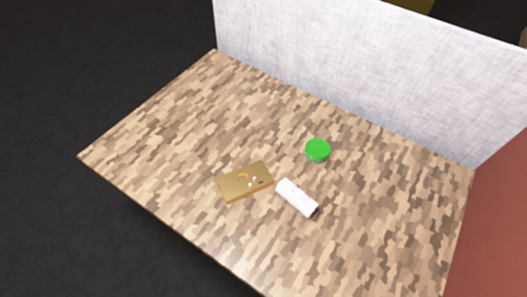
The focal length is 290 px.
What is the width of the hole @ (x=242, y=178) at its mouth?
Around 36 millimetres
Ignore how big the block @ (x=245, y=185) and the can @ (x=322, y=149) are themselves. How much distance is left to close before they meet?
Around 142 millimetres
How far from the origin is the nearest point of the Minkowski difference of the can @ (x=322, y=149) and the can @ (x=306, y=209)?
Around 116 millimetres
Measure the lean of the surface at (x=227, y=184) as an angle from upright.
Around 90 degrees
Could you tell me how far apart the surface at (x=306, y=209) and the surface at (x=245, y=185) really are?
Around 194 millimetres
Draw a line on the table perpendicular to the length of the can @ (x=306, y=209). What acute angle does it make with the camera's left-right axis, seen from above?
Around 49 degrees
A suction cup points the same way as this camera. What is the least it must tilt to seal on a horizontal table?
Around 36 degrees
